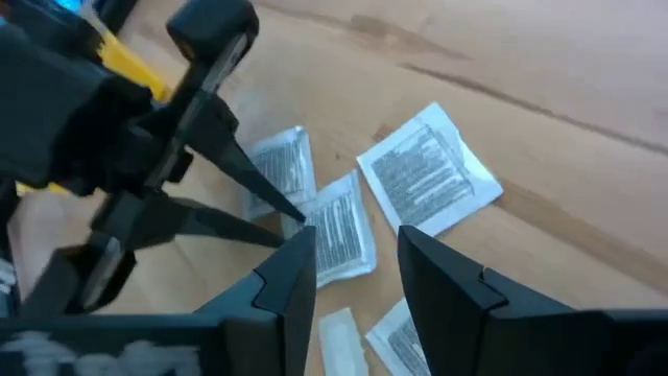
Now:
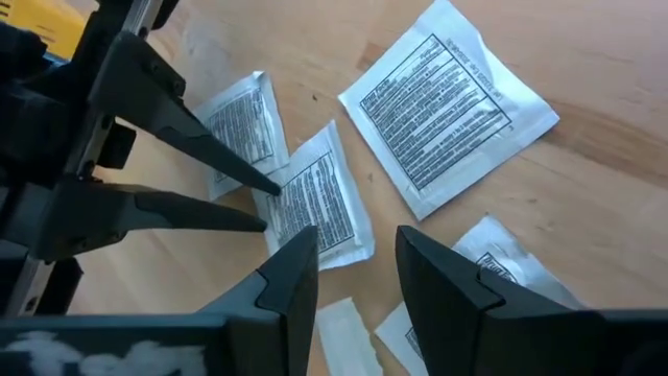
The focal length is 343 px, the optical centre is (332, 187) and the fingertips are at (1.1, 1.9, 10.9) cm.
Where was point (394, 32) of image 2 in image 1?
[400, 120]
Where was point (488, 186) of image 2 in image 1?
[457, 231]
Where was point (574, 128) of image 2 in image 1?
[512, 198]
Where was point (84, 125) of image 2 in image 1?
[165, 151]
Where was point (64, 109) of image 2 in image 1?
[155, 139]
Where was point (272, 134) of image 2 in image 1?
[305, 174]
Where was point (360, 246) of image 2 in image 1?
[365, 263]
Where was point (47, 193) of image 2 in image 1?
[138, 201]
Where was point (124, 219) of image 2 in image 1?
[186, 228]
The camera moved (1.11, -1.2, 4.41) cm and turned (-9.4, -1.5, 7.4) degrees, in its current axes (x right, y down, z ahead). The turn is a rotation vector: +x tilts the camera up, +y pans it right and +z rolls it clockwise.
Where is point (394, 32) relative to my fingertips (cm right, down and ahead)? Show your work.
Match in image 1: (400, 120)
Lens distortion: small
With the camera's turn undone = (400, 120) rotated by (9.4, 1.5, -7.4) degrees = (400, 49)
Disparity in y = 49 - 32 = 17 px
Pixels from centre = 49 - 187 = -138 px
Depth = (focal length * move down - pixels from centre * move ahead) / disparity = (343 * (-1.2) - (-138) * 4.41) / 17 = (-411.6 - (-608.58)) / 17 = 196.98 / 17 = 11.6 cm
Right of the camera = (x - centre x) * depth / focal length = (394 - 332) * 11.6 / 343 = 2.1 cm
Down from the camera = (y - centre y) * depth / focal length = (32 - 187) * 11.6 / 343 = -5.2 cm
From the fingertips = (right, down, depth) - fingertips = (2.1, -5.2, 11.6) - (1.1, 1.9, 10.9) = (1.0, -7.1, 0.7) cm
Between the fingers? no
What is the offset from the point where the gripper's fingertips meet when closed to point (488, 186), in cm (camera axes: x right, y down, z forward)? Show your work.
Match in image 1: (457, 231)
Lens distortion: small
With the camera's turn undone = (457, 231) rotated by (9.4, 1.5, -7.4) degrees = (468, 158)
Disparity in y = 158 - 186 = -28 px
Pixels from centre = 158 - 187 = -29 px
Depth = (focal length * move down - pixels from centre * move ahead) / disparity = (343 * (-1.2) - (-29) * 4.41) / (-28) = (-411.6 - (-127.89)) / (-28) = -283.71 / (-28) = 10.1 cm
Right of the camera = (x - centre x) * depth / focal length = (488 - 332) * 10.1 / 343 = 4.6 cm
Down from the camera = (y - centre y) * depth / focal length = (186 - 187) * 10.1 / 343 = 0.0 cm
From the fingertips = (right, down, depth) - fingertips = (4.6, 0.0, 10.1) - (1.1, 1.9, 10.9) = (3.5, -1.9, -0.8) cm
Between the fingers? no
